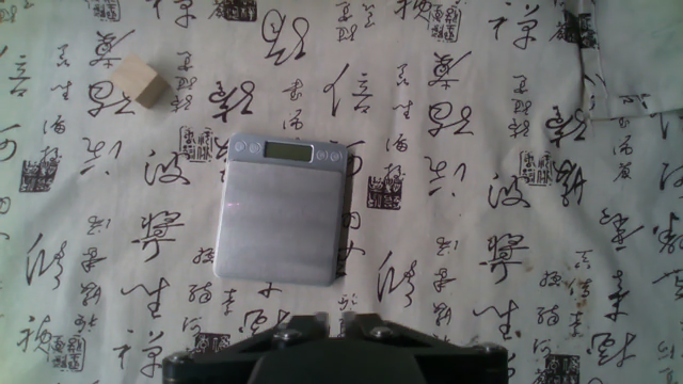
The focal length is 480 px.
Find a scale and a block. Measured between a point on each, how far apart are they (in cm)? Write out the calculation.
Scale: pixel (285, 172), depth: about 42.0 cm
Block: pixel (136, 79), depth: about 40.7 cm
Offset in the image plane: about 14.6 cm
Depth offset = 42.0 - 40.7 = 1.3 cm
Straight-line distance = sqrt(offset in the image plane^2 + depth offset^2) = sqrt(14.6^2 + 1.3^2) = 14.7 cm
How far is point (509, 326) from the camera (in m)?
0.425
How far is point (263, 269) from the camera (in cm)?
41.5
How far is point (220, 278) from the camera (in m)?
0.421
